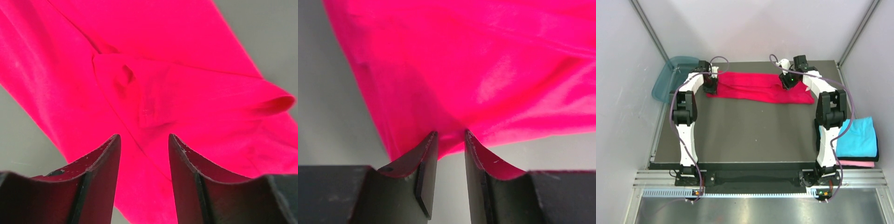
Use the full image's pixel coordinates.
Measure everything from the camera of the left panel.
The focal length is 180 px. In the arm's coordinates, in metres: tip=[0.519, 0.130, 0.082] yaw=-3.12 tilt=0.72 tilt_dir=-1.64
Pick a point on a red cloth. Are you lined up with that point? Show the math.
Red cloth: pixel (153, 94)
Where the gripper would land if it went straight down: (140, 125)
Offset right in the picture ≈ 0.014 m
Offset up in the picture ≈ 0.034 m
Picture right, in the arm's axes = (cos(yaw), sin(yaw)) = (cos(-3.12), sin(-3.12)) = (-1.000, -0.022)
Picture up, in the arm's axes = (-sin(yaw), cos(yaw)) = (0.022, -1.000)
Move = offset right × picture right + offset up × picture up = 0.014 × (-1.000, -0.022) + 0.034 × (0.022, -1.000) = (-0.013, -0.034) m
New position = tip + move = (0.519, 0.130) + (-0.013, -0.034) = (0.506, 0.096) m
Length of the move = √((-0.013)² + (-0.034)²) = 0.036 m
Lined up (within 0.02 m)? 0.036 ≥ 0.02, so no
